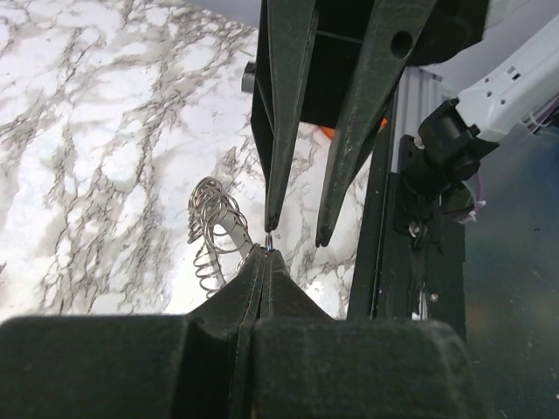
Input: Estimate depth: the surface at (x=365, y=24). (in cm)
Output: 14.6 cm
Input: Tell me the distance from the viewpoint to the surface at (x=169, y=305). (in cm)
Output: 37.4 cm
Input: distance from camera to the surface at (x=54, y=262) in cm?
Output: 36.8 cm
